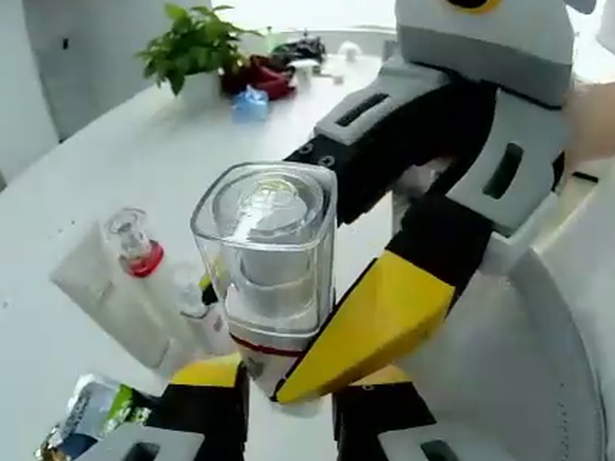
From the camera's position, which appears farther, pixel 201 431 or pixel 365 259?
pixel 365 259

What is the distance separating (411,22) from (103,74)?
311.7 centimetres

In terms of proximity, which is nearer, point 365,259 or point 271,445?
point 271,445

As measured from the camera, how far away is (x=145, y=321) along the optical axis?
0.236 meters

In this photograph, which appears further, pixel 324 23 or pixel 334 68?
pixel 324 23

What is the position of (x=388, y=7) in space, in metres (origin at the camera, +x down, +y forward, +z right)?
(-1.511, 1.643, 0.594)

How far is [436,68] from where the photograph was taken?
0.111m

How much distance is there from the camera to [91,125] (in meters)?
0.980

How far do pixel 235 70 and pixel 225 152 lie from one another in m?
0.423

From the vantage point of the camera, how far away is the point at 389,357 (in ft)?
0.230

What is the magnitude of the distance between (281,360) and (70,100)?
3.500 meters

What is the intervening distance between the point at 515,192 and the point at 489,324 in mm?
315

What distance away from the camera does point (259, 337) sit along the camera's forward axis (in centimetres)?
8.0

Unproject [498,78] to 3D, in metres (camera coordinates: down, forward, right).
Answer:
(-0.056, 0.089, 0.074)

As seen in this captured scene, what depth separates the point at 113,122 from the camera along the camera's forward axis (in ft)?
3.112

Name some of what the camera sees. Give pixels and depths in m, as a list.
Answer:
- potted plant (193, 46): 0.760 m
- printed sachet (88, 416): 0.224 m
- red-collared bottle (138, 249): 0.228 m
- white tube (109, 289): 0.194 m

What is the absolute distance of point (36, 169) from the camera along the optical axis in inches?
28.26

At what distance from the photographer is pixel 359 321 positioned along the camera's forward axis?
7.0cm
